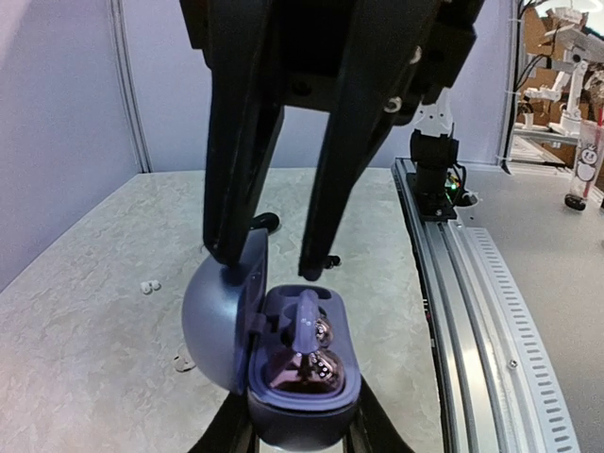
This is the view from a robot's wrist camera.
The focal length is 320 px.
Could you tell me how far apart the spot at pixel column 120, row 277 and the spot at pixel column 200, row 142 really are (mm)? 515mm
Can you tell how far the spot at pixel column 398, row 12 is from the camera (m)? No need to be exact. 0.06m
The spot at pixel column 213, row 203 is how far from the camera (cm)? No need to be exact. 6cm
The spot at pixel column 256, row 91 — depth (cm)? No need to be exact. 6cm
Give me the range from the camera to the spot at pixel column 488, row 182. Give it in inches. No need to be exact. 25in
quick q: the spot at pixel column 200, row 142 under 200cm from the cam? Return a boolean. true
